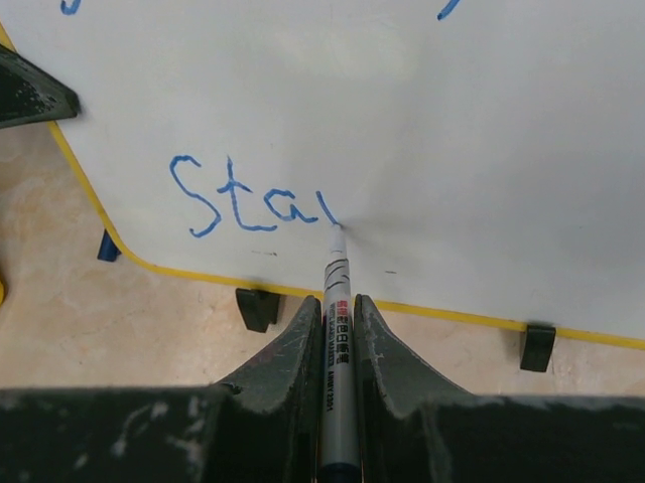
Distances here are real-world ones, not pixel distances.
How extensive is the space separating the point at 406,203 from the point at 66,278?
0.267 metres

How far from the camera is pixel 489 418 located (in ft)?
0.103

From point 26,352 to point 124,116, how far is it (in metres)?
0.213

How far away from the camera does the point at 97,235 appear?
33.0 cm

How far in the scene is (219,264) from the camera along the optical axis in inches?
10.36

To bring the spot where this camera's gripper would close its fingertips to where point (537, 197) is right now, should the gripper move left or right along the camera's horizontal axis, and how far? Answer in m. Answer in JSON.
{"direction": "right", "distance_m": 0.078}

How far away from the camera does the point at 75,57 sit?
0.202m

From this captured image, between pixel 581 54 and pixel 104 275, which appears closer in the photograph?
pixel 581 54

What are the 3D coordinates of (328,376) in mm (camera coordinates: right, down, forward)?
(1, 25, 80)

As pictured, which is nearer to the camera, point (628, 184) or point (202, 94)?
point (628, 184)

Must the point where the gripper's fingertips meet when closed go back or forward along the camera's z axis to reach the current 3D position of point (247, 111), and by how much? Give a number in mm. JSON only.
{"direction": "forward", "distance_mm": 41}

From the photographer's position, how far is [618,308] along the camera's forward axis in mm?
185

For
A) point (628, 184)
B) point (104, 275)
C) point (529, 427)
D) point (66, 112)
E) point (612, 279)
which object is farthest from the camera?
point (104, 275)

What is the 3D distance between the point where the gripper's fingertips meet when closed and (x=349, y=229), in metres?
0.070

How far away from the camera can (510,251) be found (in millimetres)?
187

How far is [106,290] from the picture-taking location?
0.318 meters

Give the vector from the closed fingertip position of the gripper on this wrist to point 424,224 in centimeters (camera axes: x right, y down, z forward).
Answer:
(3.9, -2.9, 4.6)

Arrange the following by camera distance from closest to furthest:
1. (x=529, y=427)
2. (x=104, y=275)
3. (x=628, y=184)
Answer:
(x=529, y=427)
(x=628, y=184)
(x=104, y=275)

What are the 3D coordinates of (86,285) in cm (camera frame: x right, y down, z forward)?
(-16.9, 3.2, 32.4)

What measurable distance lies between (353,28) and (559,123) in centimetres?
8.0

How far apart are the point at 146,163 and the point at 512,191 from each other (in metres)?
0.179

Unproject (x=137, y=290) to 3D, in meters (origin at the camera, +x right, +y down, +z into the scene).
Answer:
(-0.128, 0.034, 0.312)

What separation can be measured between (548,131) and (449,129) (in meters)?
0.035

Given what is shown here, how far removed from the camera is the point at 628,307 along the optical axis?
0.599ft

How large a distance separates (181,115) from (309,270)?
100 mm

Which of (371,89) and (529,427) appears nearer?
(529,427)

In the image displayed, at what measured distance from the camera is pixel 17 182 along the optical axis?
362mm
